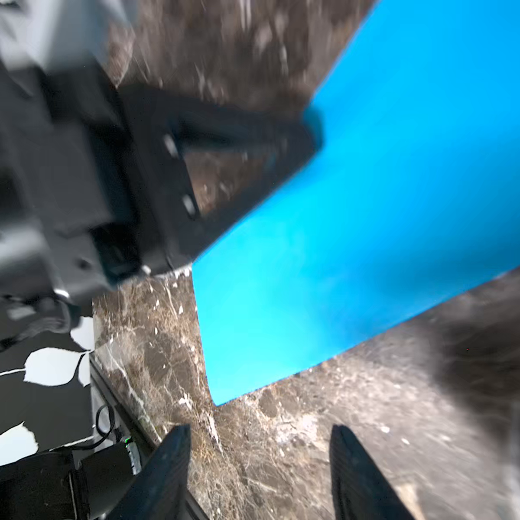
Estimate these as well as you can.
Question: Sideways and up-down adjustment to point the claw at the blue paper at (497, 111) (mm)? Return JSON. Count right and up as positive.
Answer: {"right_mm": 73, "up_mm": 88}

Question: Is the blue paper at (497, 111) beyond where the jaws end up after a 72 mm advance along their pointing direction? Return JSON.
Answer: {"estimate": false}

